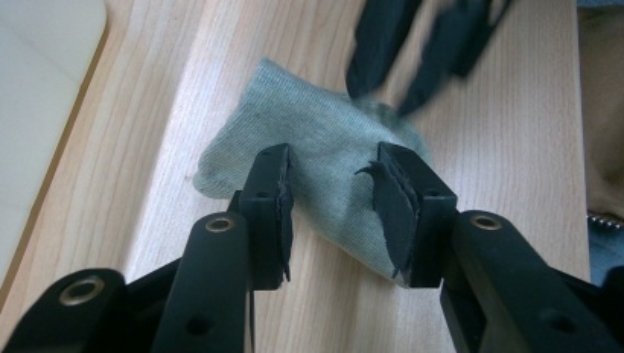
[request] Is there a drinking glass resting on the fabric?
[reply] No, there is not.
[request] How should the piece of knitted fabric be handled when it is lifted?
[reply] Gently, without stretching or snagging it
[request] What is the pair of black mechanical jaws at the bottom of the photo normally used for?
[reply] Grasping and holding objects
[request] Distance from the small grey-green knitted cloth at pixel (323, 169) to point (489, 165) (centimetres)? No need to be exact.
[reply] 8
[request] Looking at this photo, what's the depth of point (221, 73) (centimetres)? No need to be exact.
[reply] 15
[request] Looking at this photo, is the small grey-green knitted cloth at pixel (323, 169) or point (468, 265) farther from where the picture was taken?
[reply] small grey-green knitted cloth at pixel (323, 169)
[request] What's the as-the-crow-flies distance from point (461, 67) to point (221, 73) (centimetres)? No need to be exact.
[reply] 10
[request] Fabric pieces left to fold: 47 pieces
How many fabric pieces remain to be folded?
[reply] 47 pieces
